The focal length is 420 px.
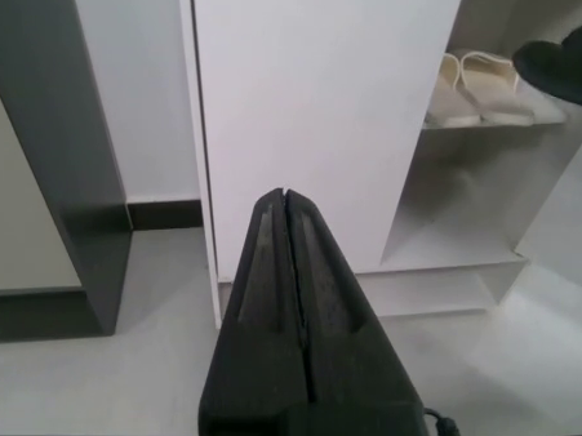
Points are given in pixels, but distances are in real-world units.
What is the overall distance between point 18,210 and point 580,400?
0.786 meters

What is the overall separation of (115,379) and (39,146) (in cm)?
34.6

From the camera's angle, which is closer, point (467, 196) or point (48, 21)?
point (48, 21)

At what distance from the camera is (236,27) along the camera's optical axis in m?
0.357

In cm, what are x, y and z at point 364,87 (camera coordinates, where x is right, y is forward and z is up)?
(7.0, 41.5, 12.6)

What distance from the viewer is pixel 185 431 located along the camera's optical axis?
21.04 inches

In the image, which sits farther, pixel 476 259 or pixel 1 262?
pixel 476 259

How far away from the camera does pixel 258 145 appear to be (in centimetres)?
44.0

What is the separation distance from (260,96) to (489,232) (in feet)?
1.446

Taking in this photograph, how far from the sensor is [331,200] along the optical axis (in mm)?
507

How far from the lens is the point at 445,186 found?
2.447ft

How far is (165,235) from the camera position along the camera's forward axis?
2.633 feet

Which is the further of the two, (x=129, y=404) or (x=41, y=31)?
(x=129, y=404)

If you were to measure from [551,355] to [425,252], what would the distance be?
0.262 m

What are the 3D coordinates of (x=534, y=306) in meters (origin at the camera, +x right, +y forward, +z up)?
(0.399, 0.730, -0.146)

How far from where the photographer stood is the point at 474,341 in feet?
2.236

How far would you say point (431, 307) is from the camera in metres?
0.690
